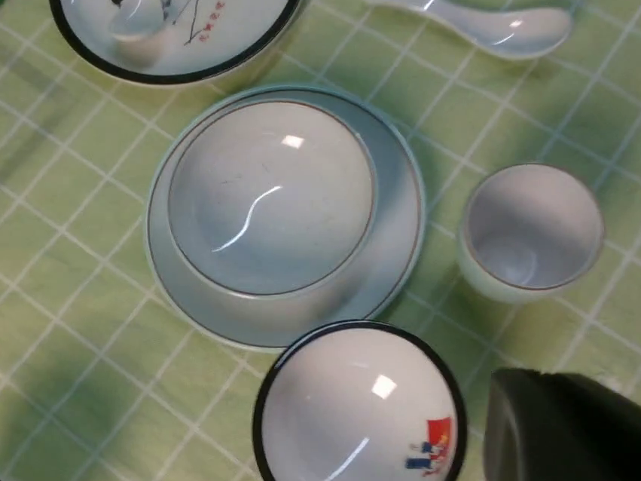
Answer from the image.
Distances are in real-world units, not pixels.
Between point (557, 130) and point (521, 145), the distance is 2.7 centimeters.
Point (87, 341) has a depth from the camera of 43.5 centimeters.
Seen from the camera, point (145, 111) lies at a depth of 48.4 centimeters.
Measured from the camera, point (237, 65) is 46.7 centimeters away.
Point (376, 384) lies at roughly 39.4 centimeters from the camera.
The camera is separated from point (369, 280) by 42.9 centimeters.
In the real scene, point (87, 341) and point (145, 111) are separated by 16.8 centimeters, point to point.
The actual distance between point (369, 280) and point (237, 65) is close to 17.4 centimeters.
